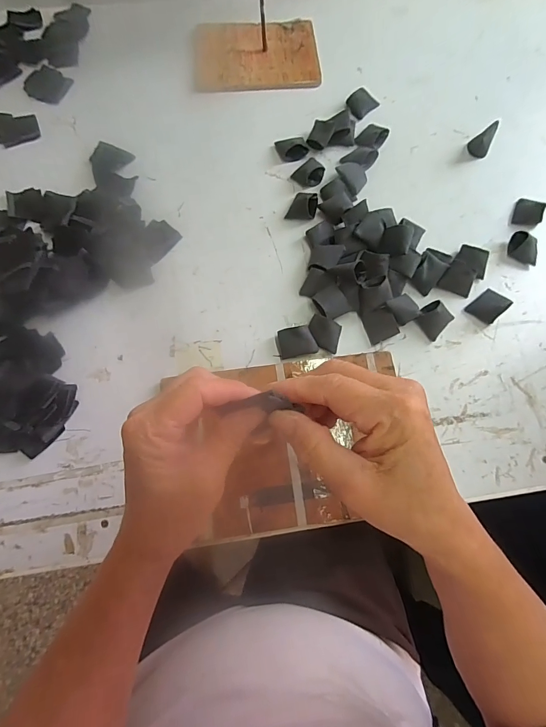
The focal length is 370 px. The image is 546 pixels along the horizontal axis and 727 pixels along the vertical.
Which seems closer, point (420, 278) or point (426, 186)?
point (420, 278)

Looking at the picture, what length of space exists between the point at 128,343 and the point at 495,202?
1.786 feet

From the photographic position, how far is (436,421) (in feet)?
1.452

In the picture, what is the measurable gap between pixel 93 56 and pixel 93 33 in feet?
0.180

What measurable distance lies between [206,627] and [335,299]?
390 mm

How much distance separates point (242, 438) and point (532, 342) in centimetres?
43.9

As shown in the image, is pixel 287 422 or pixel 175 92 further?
pixel 175 92

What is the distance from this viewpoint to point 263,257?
49.8cm

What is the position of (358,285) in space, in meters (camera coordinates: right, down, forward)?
(0.106, -0.096, 0.460)

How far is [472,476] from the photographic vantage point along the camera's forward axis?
42.4 centimetres

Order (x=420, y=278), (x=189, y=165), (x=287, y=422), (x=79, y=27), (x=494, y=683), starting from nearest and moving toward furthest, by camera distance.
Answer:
(x=287, y=422)
(x=494, y=683)
(x=420, y=278)
(x=189, y=165)
(x=79, y=27)

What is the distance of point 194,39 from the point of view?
0.605 metres

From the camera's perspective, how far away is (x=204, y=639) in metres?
0.373

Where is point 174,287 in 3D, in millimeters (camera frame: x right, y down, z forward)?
(-126, -99, 480)

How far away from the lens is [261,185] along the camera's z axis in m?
0.534

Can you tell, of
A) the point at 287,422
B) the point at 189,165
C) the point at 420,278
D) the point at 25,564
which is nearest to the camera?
the point at 287,422

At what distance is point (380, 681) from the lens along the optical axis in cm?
34.3

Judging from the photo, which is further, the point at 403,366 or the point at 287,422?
the point at 403,366

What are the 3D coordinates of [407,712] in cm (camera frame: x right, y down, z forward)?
(11.9, 31.0, 33.5)

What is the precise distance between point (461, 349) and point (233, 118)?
471mm

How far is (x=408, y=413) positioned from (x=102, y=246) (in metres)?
0.435

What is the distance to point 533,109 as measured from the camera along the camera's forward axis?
59.1 cm

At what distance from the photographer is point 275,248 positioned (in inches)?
19.78
